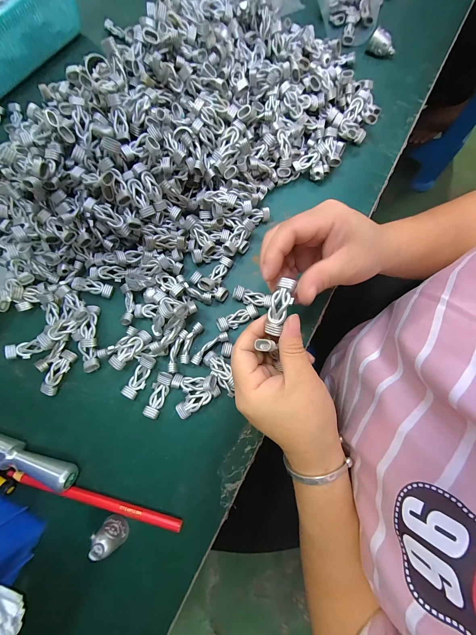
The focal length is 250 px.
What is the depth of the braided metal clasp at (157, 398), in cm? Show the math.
Endpoints: (167, 372), (149, 418)
True size ≈ 4.9 cm
Size in pixels = √((167 - 149)² + (418 - 372)²) = 49 px
Depth = focal length × true size / size in pixels = 250 × 4.9 / 49 = 25.0 cm
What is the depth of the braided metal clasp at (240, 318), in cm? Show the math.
Endpoints: (217, 327), (258, 310)
True size ≈ 4.7 cm
Size in pixels = √((258 - 217)² + (327 - 310)²) = 44 px
Depth = focal length × true size / size in pixels = 250 × 4.7 / 44 = 26.7 cm
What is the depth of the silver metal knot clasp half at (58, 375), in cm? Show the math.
Endpoints: (70, 350), (44, 394)
True size ≈ 5.2 cm
Size in pixels = √((70 - 44)² + (394 - 350)²) = 51 px
Depth = focal length × true size / size in pixels = 250 × 5.2 / 51 = 25.5 cm
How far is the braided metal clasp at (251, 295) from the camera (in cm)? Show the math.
Endpoints: (232, 292), (270, 303)
True size ≈ 4.3 cm
Size in pixels = √((270 - 232)² + (303 - 292)²) = 40 px
Depth = focal length × true size / size in pixels = 250 × 4.3 / 40 = 26.9 cm
